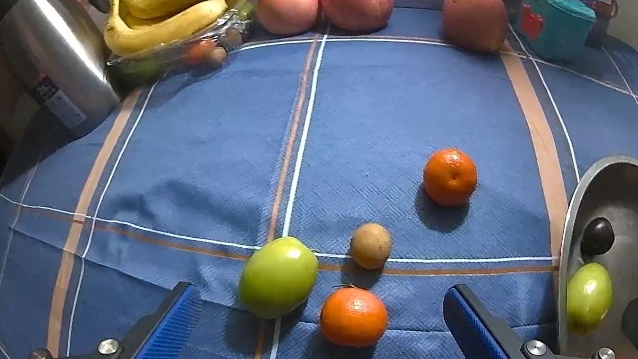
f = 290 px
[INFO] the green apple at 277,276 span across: 3.9 cm
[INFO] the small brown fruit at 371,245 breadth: 2.5 cm
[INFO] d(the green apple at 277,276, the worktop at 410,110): 16.7 cm
